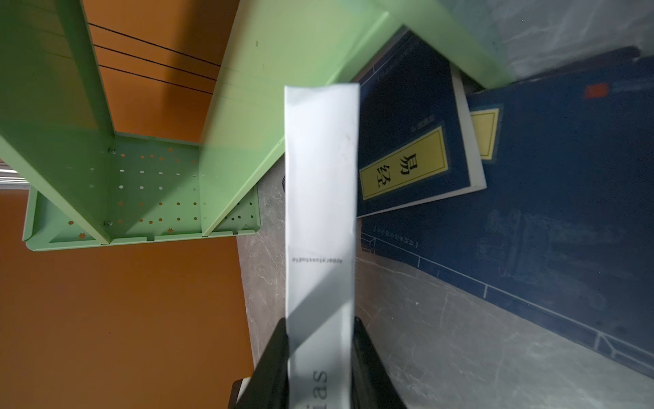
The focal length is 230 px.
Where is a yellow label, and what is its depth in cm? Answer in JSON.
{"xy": [419, 159], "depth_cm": 17.3}
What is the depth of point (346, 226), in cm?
7.5
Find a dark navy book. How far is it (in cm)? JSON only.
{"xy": [543, 243], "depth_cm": 13.0}
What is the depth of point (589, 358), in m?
0.130
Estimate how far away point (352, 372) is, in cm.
8.1
